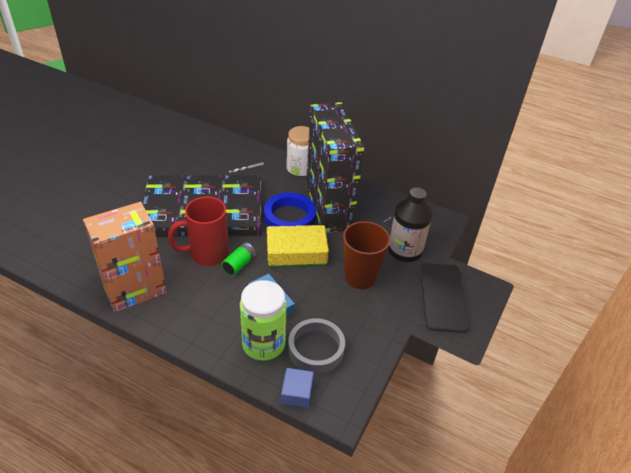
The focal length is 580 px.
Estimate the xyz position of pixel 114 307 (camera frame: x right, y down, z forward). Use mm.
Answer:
(-343, 122, 995)

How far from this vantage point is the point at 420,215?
1.053 meters

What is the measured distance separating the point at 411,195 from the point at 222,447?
1.046 metres

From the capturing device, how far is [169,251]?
1.114 m

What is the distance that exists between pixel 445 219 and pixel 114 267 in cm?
66.4

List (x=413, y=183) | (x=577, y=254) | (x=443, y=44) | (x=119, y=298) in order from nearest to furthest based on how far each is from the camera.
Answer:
1. (x=119, y=298)
2. (x=443, y=44)
3. (x=413, y=183)
4. (x=577, y=254)

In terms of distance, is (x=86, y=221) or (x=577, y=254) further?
(x=577, y=254)

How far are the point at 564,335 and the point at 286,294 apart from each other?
1.409 m

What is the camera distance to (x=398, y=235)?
108.9 centimetres

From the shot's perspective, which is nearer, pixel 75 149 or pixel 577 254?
pixel 75 149

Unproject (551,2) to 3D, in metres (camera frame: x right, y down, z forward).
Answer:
(0.445, -0.441, 1.099)

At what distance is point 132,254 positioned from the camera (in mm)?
939

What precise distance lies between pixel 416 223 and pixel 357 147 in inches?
6.79

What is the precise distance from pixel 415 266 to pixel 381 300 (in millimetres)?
115

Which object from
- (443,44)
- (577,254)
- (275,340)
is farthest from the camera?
(577,254)

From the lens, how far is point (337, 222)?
1157 mm

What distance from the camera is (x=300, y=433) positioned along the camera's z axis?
173.7 centimetres

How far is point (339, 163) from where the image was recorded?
1053 mm

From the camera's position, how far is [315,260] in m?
1.091

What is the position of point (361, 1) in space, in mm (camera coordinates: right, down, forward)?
(101, -515, 1276)

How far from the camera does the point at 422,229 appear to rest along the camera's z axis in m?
1.068

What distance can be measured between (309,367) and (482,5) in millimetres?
788

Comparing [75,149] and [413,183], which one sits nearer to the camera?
[75,149]
